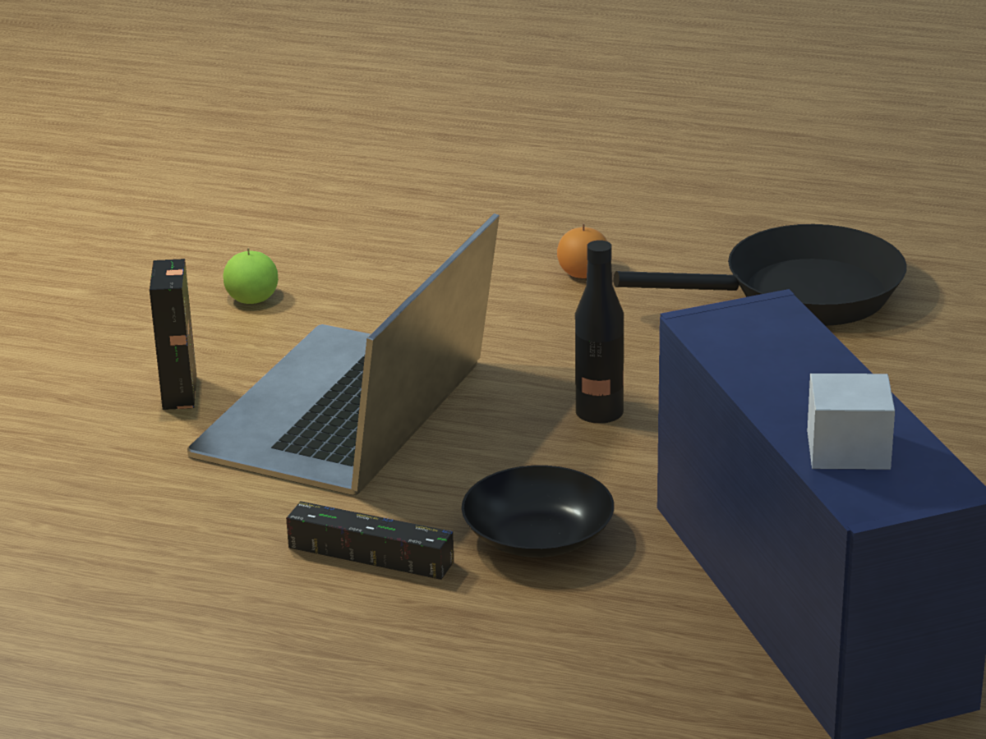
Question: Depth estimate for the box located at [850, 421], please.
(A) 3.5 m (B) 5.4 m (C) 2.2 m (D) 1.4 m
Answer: C

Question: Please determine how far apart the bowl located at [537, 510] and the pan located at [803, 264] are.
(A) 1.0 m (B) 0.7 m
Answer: B

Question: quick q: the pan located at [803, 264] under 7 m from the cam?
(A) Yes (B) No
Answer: A

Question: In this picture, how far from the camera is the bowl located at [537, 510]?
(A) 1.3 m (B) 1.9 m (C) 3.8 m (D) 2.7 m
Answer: D

